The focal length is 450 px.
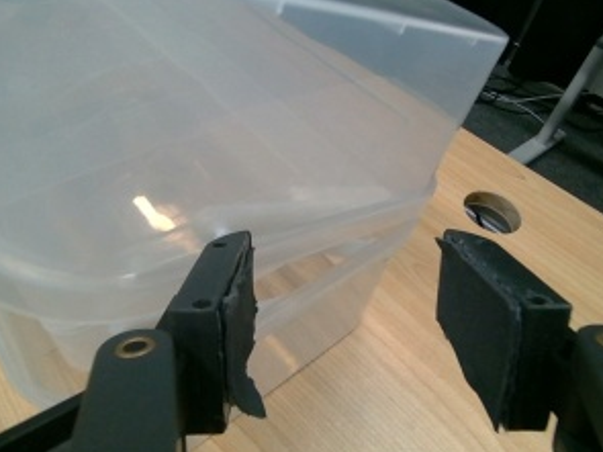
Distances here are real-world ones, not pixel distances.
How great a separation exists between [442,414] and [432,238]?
13.6 cm

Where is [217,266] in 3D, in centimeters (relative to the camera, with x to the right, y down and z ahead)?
(-1.6, 0.8, 8.6)

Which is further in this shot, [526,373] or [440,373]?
[440,373]

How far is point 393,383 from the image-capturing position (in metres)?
0.262

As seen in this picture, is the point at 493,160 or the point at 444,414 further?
the point at 493,160

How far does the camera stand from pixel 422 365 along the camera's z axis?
27.2 cm

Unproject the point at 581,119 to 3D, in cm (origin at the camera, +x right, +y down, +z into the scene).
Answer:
(112.2, -42.6, 175.4)

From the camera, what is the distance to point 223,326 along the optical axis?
7.2 centimetres

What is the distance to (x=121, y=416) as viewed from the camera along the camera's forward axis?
53 millimetres

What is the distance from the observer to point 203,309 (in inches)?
2.76

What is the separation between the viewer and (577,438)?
0.065 m

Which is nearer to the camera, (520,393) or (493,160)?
(520,393)

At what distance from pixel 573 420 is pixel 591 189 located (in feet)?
5.554

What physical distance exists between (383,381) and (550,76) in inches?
78.96

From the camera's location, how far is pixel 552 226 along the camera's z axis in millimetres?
371

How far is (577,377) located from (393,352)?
22.0 cm

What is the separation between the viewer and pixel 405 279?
315 millimetres
